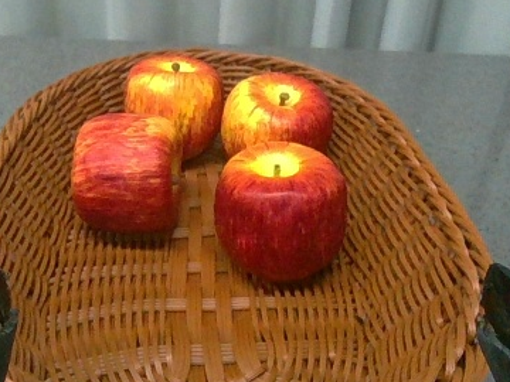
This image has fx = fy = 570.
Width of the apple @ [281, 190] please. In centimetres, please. 6.4 centimetres.
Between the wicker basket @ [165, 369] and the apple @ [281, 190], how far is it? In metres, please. 0.097 metres.
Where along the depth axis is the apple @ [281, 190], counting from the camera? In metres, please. 0.264 metres.
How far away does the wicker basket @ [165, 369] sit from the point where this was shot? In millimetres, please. 251 millimetres.
